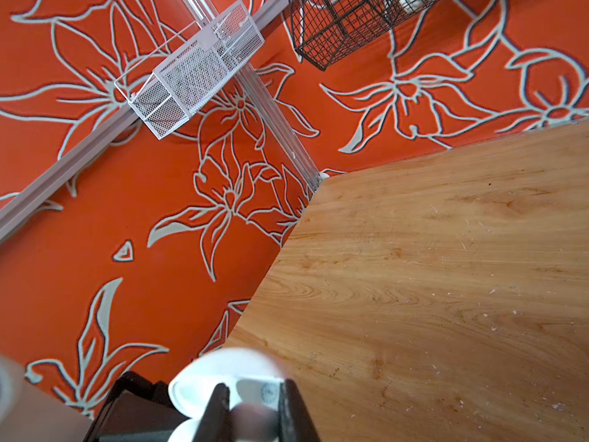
Estimate the camera's range to the surface at <248, 386>.
0.100m.
Check whether the surface at <268, 365> lies at a greater depth than the surface at <365, 374>. (Y/N)
N.
What's the distance to the surface at <266, 20> from the camera position?
0.615m.
Which one is more in the foreground, the surface at <259, 115> or the surface at <58, 379>?
The surface at <58, 379>.
